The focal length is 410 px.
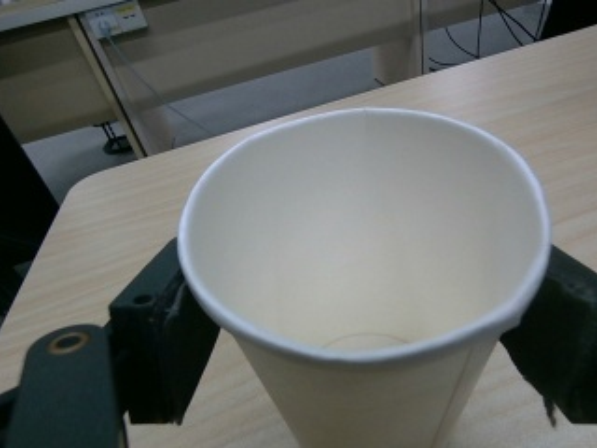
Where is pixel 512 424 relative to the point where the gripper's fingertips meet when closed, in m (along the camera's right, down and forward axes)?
(0.051, 0.057, 0.012)

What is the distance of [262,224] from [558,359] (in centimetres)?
6.5

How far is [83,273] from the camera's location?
0.24m

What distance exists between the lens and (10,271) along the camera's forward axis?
1226 millimetres

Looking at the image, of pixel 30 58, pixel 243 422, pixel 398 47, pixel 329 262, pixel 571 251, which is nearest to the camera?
pixel 329 262

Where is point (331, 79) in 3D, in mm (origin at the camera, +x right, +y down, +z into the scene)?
(196, -854, 2374)

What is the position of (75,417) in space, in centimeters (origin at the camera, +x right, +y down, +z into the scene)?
(-2.8, 2.4, 5.1)

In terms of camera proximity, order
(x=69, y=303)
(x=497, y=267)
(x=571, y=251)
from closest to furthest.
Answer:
(x=497, y=267) → (x=571, y=251) → (x=69, y=303)

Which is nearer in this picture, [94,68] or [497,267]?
[497,267]

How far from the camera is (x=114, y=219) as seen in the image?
27.8 centimetres

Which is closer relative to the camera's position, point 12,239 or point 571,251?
point 571,251

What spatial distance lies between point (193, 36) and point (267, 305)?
156.3 centimetres

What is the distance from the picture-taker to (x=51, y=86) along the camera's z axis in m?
1.50

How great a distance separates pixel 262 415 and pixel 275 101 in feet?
7.30

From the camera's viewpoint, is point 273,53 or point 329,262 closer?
point 329,262

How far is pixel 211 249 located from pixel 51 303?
189mm

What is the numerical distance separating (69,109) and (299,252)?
68.47 inches

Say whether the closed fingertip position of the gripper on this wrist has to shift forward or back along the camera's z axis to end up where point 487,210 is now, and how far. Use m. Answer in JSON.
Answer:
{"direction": "back", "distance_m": 0.032}

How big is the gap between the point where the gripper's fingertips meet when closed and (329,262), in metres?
0.01

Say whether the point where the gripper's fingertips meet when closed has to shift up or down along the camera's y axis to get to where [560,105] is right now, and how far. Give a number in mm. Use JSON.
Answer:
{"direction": "up", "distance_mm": 92}

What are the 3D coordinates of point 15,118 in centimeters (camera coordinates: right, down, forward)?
(-104.6, -39.1, 154.2)

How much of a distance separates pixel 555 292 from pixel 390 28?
1718 millimetres

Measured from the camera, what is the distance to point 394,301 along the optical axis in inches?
5.01

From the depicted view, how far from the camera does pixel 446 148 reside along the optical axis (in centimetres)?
8.5

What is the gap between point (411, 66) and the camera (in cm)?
174.2

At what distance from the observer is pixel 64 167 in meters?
2.14

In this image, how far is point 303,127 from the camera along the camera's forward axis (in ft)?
0.30
